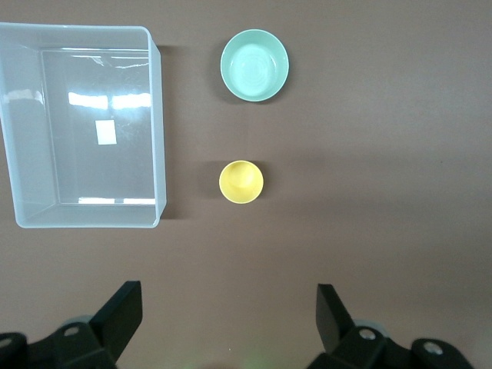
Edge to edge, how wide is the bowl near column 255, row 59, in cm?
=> 12.3
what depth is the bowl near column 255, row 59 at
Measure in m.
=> 0.559
